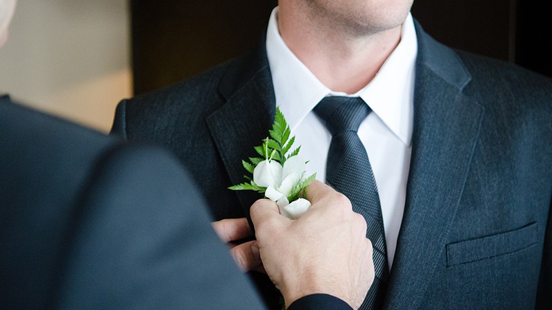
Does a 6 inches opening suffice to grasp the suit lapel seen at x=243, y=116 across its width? Yes.
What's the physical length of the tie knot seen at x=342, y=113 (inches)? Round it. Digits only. 2
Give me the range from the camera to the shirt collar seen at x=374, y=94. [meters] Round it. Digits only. 1.12
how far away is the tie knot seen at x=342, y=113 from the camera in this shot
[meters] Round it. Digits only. 1.11
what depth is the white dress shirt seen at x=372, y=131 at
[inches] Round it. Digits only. 44
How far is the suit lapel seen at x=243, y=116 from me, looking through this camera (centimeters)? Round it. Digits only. 114
